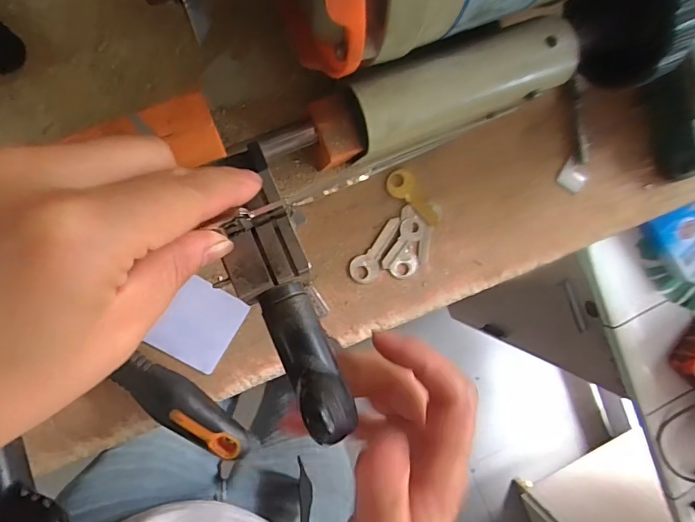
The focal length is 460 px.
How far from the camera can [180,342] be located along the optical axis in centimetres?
30.1

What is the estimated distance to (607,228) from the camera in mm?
349

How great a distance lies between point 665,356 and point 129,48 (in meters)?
0.64

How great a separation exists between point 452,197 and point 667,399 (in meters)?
0.44

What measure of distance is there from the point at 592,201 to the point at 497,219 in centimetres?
7.5

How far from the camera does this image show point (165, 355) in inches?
11.54

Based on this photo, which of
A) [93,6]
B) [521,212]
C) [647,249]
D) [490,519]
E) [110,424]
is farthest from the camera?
[490,519]

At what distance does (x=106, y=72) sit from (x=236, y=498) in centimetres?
36.3

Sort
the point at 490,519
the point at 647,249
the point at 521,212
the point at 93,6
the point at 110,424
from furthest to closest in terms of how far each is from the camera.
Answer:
the point at 490,519, the point at 647,249, the point at 521,212, the point at 110,424, the point at 93,6

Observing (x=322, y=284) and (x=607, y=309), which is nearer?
(x=322, y=284)

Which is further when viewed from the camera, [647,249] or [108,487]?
[647,249]

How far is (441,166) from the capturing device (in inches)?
12.57

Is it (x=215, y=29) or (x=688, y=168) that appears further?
(x=688, y=168)

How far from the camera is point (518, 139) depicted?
0.33 metres

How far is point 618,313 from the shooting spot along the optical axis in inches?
21.71

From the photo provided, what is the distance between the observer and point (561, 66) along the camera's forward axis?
21.7 cm

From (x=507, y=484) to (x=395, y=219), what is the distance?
4.346ft

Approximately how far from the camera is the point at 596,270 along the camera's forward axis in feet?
1.76

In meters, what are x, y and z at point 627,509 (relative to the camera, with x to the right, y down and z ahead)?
(0.629, 0.559, 1.055)

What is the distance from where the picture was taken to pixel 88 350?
115 mm

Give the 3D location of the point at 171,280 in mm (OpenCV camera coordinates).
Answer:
(-57, 6, 145)

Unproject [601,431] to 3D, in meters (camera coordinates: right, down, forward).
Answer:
(0.745, 0.500, 1.375)

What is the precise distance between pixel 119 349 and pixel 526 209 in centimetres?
29.3
